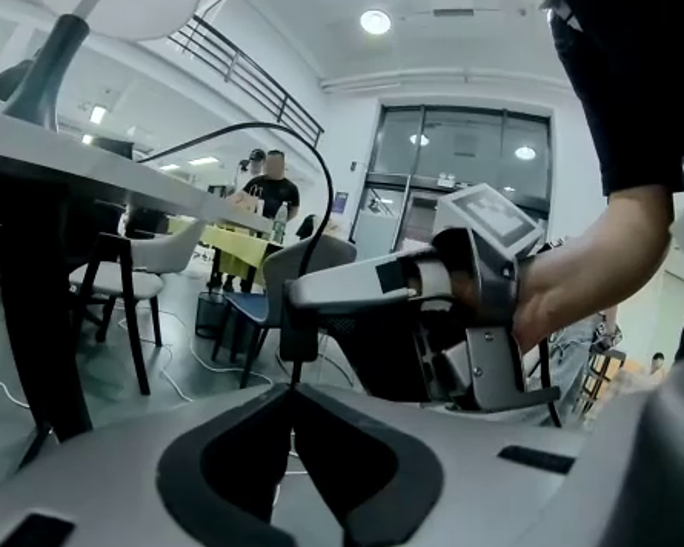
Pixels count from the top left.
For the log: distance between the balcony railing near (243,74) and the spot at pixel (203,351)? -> 414.1 cm.
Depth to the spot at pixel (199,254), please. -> 376.7 cm.
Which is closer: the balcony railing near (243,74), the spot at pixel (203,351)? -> The spot at pixel (203,351).
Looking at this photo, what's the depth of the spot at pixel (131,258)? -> 56.1 cm.
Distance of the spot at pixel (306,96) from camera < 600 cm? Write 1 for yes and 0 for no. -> 1
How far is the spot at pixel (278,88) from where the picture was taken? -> 345.4 cm.
